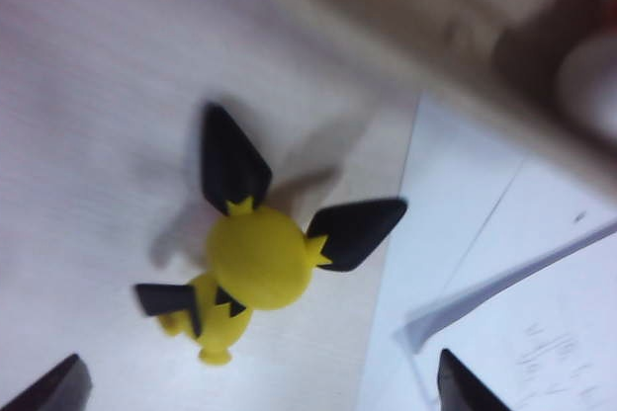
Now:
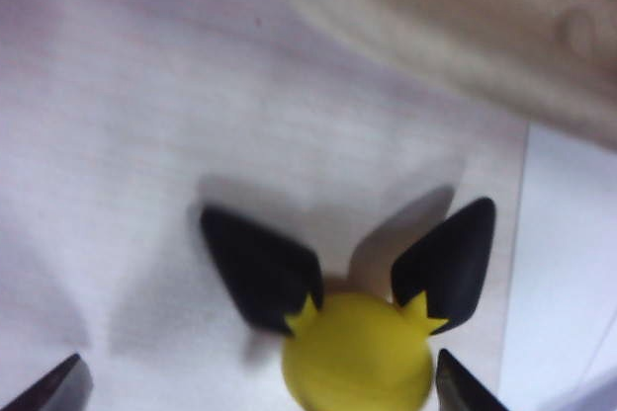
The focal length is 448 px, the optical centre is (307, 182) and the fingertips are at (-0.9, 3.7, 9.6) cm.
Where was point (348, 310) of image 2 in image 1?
[271, 220]
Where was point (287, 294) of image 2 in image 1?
[239, 189]
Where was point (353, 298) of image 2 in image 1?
[278, 215]
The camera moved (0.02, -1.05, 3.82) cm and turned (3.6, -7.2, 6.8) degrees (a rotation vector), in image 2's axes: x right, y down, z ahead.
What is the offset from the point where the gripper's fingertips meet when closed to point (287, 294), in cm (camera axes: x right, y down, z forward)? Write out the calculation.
Same point in image 1: (239, 189)
Lens distortion: small
With the camera's turn undone = (239, 189) rotated by (-3.6, 7.2, -6.8) degrees = (299, 222)
Disparity in y = 222 − 294 = -72 px
Pixels from centre = 222 − 182 = 40 px
Depth = (focal length × move down − pixels from centre × move ahead) ÷ disparity = (448 × (-1.05) − 40 × 3.82) ÷ (-72) = (-470.4 − 152.8) ÷ (-72) = -623.2 ÷ (-72) = 8.7 cm
Right of the camera = (x − centre x) × depth ÷ focal length = (287 − 307) × 8.7 ÷ 448 = -0.4 cm
Down from the camera = (y − centre y) × depth ÷ focal length = (294 − 182) × 8.7 ÷ 448 = 2.2 cm
Offset = (right, down, depth) − fingertips = (-0.4, 2.2, 8.7) − (-0.9, 3.7, 9.6) = (0.5, -1.5, -0.9) cm
Between the fingers? no
